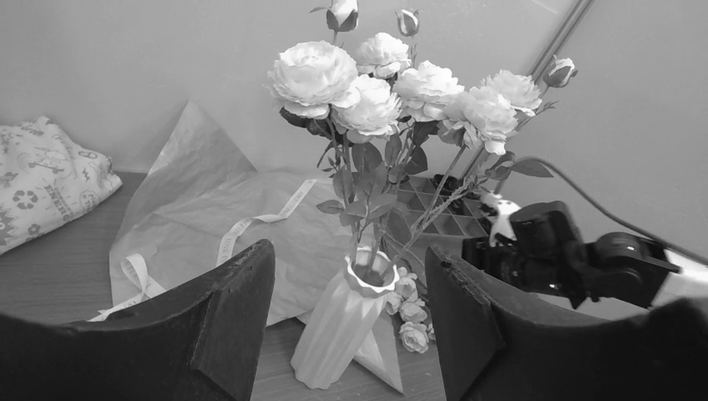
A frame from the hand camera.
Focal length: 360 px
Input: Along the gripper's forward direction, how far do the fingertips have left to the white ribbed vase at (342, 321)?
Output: 9.2 cm
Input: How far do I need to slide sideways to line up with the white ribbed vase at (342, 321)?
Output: left by 1.1 cm
